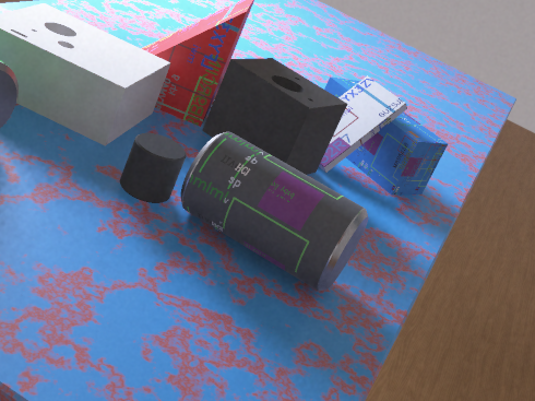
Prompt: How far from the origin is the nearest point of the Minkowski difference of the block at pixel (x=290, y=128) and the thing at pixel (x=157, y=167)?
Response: 12.4 cm

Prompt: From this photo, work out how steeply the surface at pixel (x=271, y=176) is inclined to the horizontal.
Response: 29°

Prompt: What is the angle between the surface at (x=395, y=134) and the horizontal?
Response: 89°

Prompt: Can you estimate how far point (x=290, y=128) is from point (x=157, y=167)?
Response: 15.9 cm

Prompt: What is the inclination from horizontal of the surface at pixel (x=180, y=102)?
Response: 90°

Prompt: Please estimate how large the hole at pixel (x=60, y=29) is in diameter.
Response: 2.8 cm

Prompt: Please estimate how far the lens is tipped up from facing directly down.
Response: 66°

